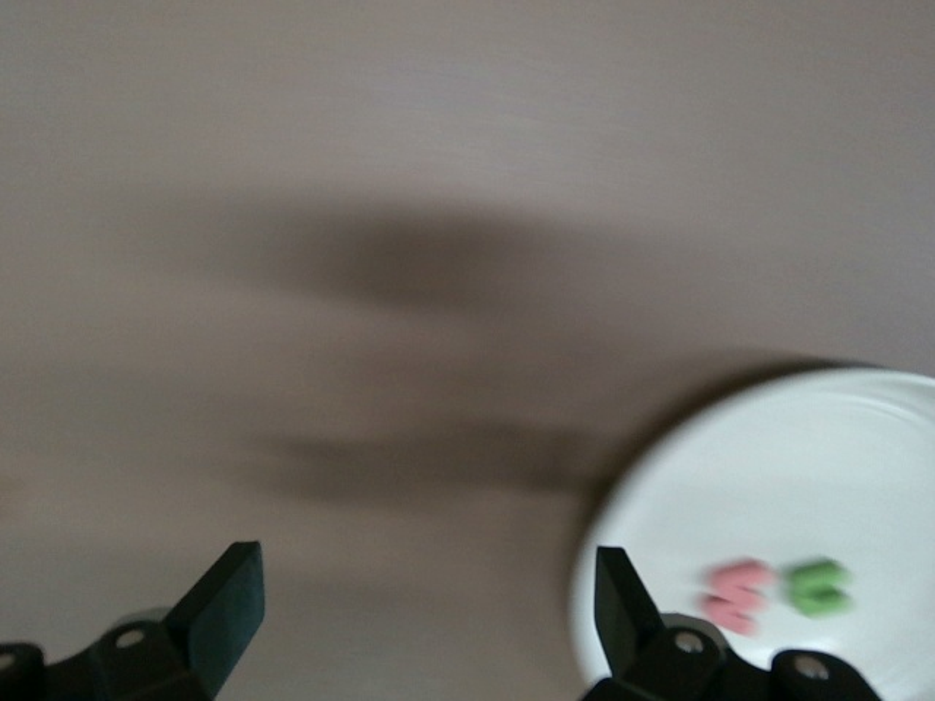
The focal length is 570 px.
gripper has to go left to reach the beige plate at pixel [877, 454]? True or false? False
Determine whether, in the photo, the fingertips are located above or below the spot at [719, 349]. Below
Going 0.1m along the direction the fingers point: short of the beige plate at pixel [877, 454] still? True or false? False
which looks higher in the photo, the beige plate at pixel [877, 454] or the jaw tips The beige plate at pixel [877, 454]
